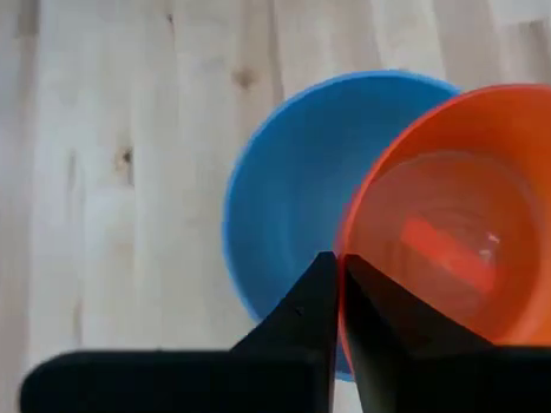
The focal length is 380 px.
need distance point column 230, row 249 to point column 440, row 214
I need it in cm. The distance is about 11.9cm.
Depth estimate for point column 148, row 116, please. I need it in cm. About 33.7cm from the camera.
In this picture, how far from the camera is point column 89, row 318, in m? That's 0.313m.
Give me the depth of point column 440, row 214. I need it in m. Its depth is about 0.138m.
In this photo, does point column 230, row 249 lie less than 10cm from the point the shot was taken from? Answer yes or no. No.
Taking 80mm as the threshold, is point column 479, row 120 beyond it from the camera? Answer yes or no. Yes.
